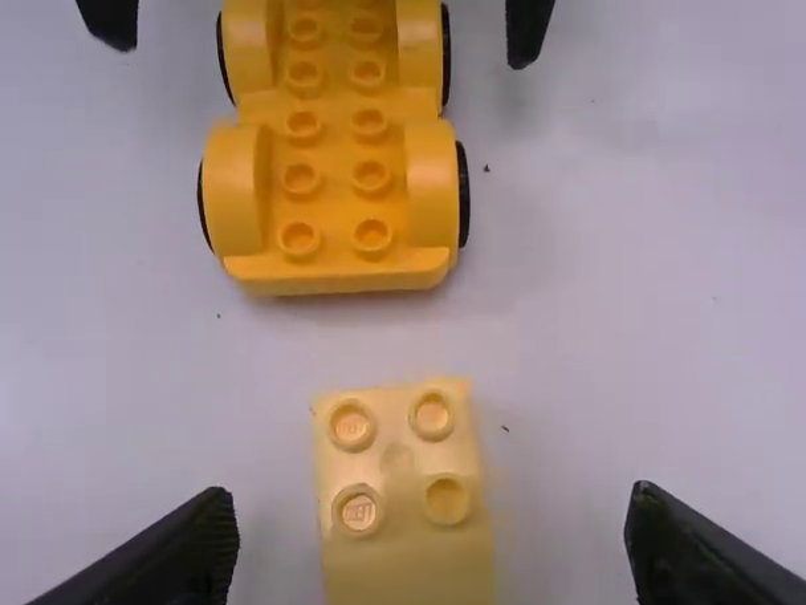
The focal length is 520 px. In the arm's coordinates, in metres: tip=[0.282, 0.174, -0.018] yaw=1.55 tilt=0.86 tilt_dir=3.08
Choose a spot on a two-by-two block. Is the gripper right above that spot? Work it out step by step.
Two-by-two block: at (404, 510)
Spot straight below the gripper: (429, 516)
Error right in the image ≈ -0.005 m
Error up in the image ≈ 0.001 m
Image right, in the arm's axes = (cos(yaw), sin(yaw)) = (cos(1.55), sin(1.55)) = (0.021, 1.000)
Image up, in the arm's axes = (-sin(yaw), cos(yaw)) = (-1.000, 0.021)
Move = error right × image right + error up × image up = -0.005 × (0.021, 1.000) + 0.001 × (-1.000, 0.021) = (-0.001, -0.005) m
New position = tip + move = (0.282, 0.174) + (-0.001, -0.005) = (0.281, 0.169) m
Length of the move = √((-0.001)² + (-0.005)²) = 0.005 m
Lined up (within 0.02 m)? 0.005 < 0.02, so yes
